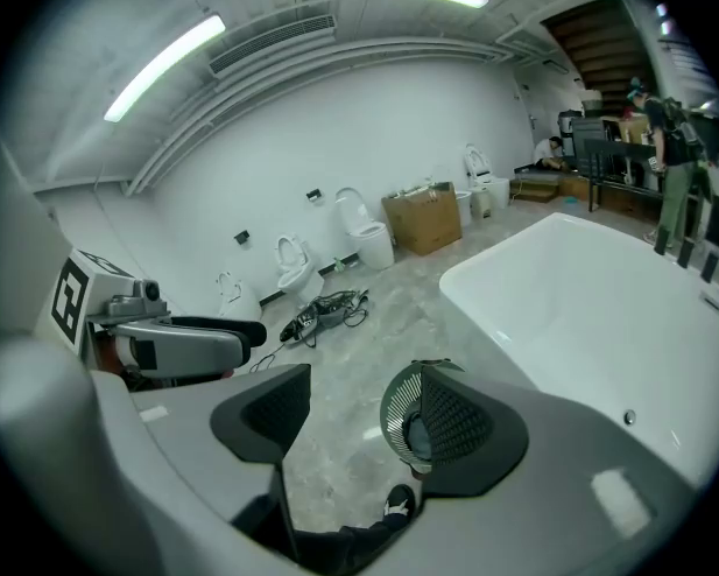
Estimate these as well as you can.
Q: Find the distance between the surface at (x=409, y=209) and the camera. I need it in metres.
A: about 1.588 m
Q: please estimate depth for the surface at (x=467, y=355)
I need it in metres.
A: about 0.461 m
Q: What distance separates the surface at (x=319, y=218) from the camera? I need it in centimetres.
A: about 217.7 cm
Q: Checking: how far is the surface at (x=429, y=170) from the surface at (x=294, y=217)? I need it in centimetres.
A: about 196.2 cm
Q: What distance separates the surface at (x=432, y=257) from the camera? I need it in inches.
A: about 67.9 in
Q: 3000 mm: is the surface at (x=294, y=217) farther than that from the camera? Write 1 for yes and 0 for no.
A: 0
